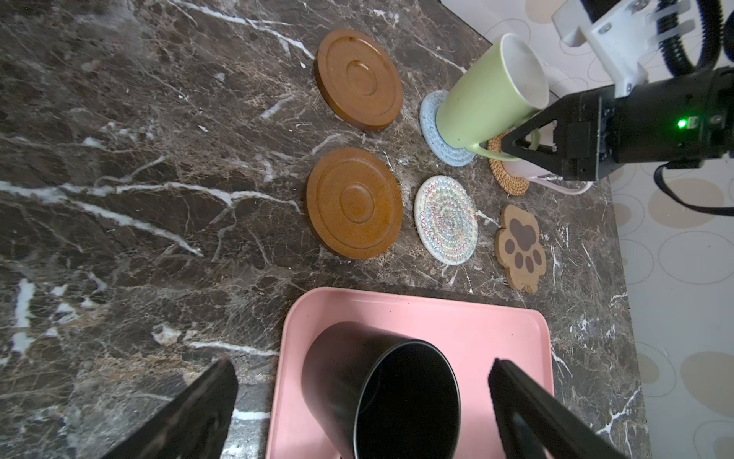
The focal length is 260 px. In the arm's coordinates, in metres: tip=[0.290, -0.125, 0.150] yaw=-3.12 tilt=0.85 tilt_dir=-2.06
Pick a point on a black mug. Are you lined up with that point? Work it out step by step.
Black mug: at (360, 396)
Where the gripper would land, going straight down: (286, 334)
Offset right in the picture ~ 0.023 m
Offset up in the picture ~ -0.021 m
Picture right, in the arm's axes = (cos(yaw), sin(yaw)) = (cos(-3.12), sin(-3.12)) = (-1.000, -0.022)
Picture up, in the arm's axes = (-sin(yaw), cos(yaw)) = (0.022, -1.000)
Move = offset right * picture right + offset up * picture up = 0.023 * (-1.000, -0.022) + (-0.021) * (0.022, -1.000) = (-0.023, 0.020) m
New position = tip + move = (0.290, -0.125) + (-0.023, 0.020) = (0.267, -0.105) m
Distance to move = sqrt((-0.023)**2 + 0.020**2) = 0.030 m
Lined up (within 0.02 m)? 0.030 >= 0.02, so no
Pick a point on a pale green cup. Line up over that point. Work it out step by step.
Pale green cup: at (500, 91)
Where the gripper would land, going straight down: (286, 334)
Offset right in the picture ~ 0.177 m
Offset up in the picture ~ 0.211 m
Picture right, in the arm's axes = (cos(yaw), sin(yaw)) = (cos(-3.12), sin(-3.12)) = (-1.000, -0.022)
Picture up, in the arm's axes = (-sin(yaw), cos(yaw)) = (0.022, -1.000)
Move = offset right * picture right + offset up * picture up = 0.177 * (-1.000, -0.022) + 0.211 * (0.022, -1.000) = (-0.172, -0.215) m
New position = tip + move = (0.290, -0.125) + (-0.172, -0.215) = (0.118, -0.340) m
Distance to move = sqrt((-0.172)**2 + (-0.215)**2) = 0.275 m
Lined up before the move (within 0.02 m)? 0.275 >= 0.02, so no
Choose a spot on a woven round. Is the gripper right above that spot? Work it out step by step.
Woven round: at (444, 207)
Where the gripper would land, going straight down: (286, 334)
Offset right in the picture ~ 0.190 m
Offset up in the picture ~ 0.128 m
Picture right, in the arm's axes = (cos(yaw), sin(yaw)) = (cos(-3.12), sin(-3.12)) = (-1.000, -0.022)
Picture up, in the arm's axes = (-sin(yaw), cos(yaw)) = (0.022, -1.000)
Move = offset right * picture right + offset up * picture up = 0.190 * (-1.000, -0.022) + 0.128 * (0.022, -1.000) = (-0.187, -0.132) m
New position = tip + move = (0.290, -0.125) + (-0.187, -0.132) = (0.103, -0.257) m
Distance to move = sqrt((-0.187)**2 + (-0.132)**2) = 0.229 m
Lined up (within 0.02 m)? 0.229 >= 0.02, so no
